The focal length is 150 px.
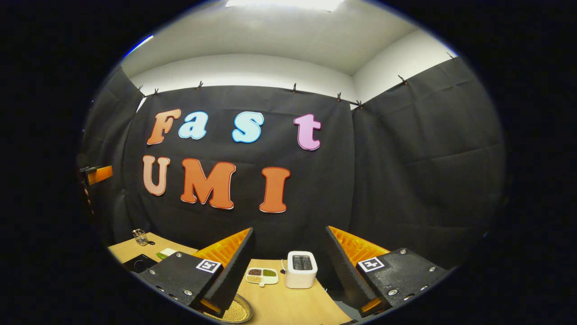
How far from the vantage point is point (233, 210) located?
2.549 ft

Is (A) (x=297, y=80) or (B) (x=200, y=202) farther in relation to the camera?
(A) (x=297, y=80)

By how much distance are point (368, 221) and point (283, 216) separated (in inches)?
22.95

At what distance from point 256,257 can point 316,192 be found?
660mm

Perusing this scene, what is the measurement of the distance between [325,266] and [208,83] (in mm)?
2528

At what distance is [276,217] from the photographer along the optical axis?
82.0 centimetres

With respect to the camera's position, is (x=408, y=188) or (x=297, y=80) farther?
(x=297, y=80)

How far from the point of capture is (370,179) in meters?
0.920

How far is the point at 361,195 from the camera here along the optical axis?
94.8 cm

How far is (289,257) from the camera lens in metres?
0.540

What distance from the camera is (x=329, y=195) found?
902 mm

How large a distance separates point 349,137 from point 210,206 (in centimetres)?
113.3

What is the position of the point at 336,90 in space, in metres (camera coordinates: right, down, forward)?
(0.731, -1.322, 1.883)

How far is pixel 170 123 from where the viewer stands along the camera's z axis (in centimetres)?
79.8

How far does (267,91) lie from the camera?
1.028m

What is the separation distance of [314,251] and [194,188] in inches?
35.96

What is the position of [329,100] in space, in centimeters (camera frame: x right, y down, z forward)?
(35.8, -66.3, 114.4)

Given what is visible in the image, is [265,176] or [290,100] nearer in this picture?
[265,176]

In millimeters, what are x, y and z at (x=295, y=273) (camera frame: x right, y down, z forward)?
(25, 469, 409)

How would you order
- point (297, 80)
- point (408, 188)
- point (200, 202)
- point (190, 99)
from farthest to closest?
point (297, 80)
point (190, 99)
point (200, 202)
point (408, 188)

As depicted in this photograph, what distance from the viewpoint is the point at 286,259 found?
732 millimetres

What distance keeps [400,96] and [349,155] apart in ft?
2.226

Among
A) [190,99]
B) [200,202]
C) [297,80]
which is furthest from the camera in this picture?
[297,80]
